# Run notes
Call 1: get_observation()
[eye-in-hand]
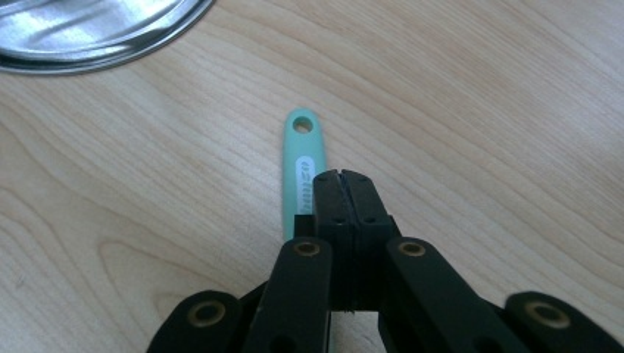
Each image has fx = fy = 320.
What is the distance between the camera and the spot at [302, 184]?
10.5 cm
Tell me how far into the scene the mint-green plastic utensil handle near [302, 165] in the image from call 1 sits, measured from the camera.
11.3 cm
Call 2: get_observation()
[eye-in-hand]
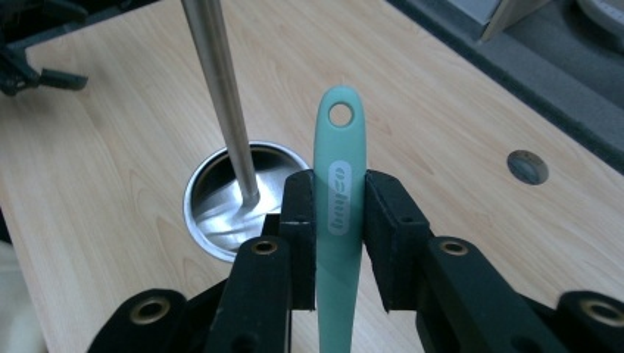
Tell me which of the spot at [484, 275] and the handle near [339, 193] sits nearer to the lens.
the spot at [484, 275]
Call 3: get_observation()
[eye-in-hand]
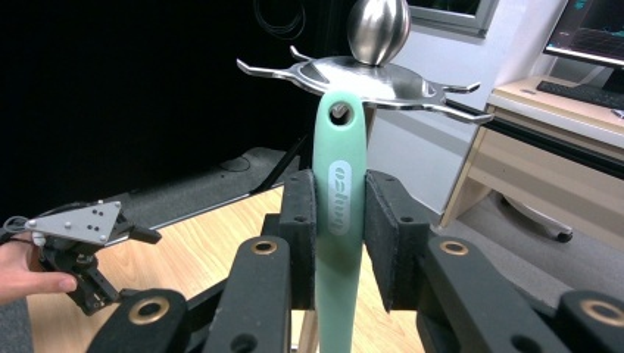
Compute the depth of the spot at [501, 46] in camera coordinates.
121.4 cm
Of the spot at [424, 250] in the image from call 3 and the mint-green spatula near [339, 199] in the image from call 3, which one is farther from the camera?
the mint-green spatula near [339, 199] in the image from call 3
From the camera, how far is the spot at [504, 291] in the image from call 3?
5.5 cm
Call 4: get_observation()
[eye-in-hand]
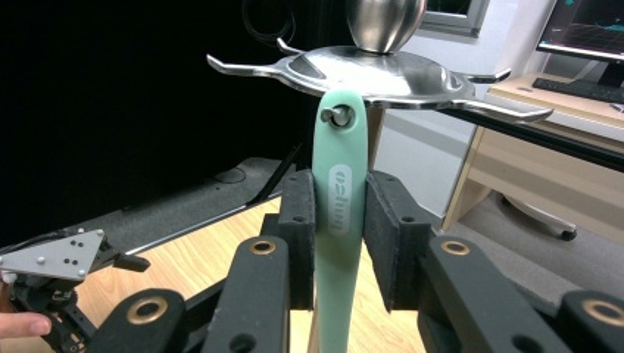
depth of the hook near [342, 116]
9.1 cm
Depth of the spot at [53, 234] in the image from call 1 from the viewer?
11.4 cm
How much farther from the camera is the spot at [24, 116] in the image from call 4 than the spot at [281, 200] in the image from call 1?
90.9 cm
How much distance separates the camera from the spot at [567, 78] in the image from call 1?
15.6 cm
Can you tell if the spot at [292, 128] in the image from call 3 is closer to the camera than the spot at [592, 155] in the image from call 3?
no
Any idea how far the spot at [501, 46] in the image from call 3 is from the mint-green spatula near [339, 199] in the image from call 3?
141.5 cm
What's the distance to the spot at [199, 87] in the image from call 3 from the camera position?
142.5 cm
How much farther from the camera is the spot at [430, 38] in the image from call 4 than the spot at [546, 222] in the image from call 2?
100.7 cm
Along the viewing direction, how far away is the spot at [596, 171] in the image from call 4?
112.3 cm
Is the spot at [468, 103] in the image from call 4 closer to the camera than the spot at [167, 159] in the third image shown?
yes
